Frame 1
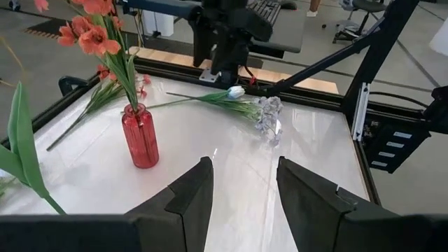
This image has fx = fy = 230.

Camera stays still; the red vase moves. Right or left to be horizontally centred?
right
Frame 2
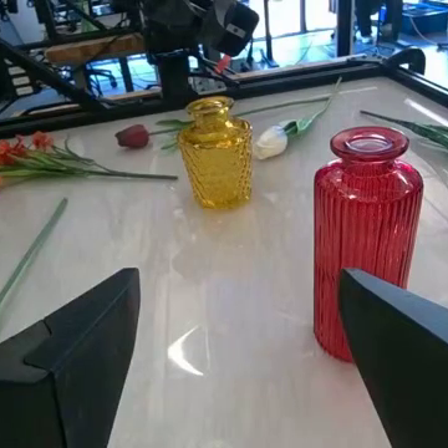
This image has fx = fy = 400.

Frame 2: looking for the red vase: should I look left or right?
right
